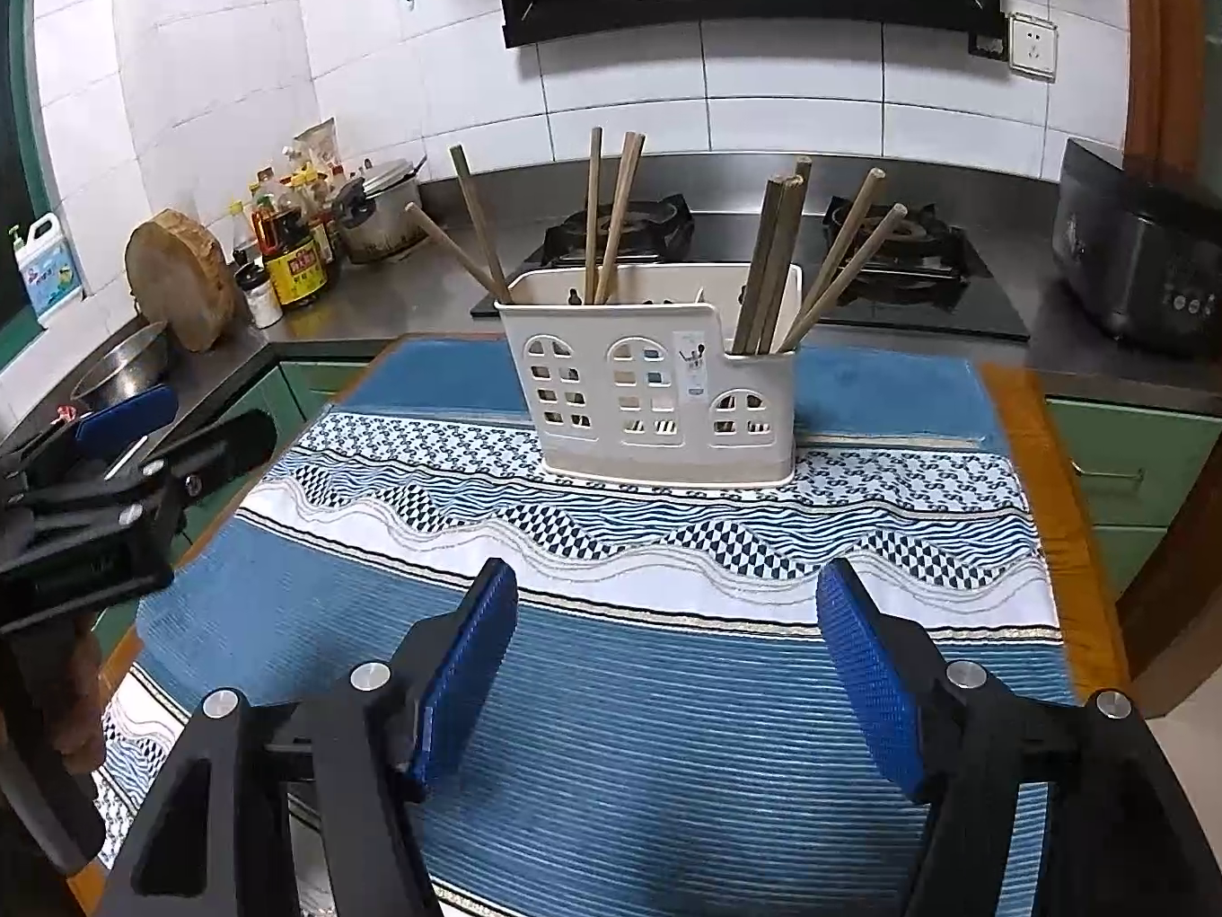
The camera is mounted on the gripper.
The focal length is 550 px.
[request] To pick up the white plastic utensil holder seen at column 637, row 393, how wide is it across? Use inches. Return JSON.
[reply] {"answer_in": 7.3}
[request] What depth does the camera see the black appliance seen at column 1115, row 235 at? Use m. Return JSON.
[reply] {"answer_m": 0.488}
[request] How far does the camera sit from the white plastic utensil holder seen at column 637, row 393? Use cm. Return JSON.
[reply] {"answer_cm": 35.7}
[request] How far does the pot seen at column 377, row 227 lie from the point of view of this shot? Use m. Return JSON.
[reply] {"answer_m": 0.997}
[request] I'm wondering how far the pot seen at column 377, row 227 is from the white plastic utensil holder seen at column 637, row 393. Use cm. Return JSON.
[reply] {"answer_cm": 95.2}
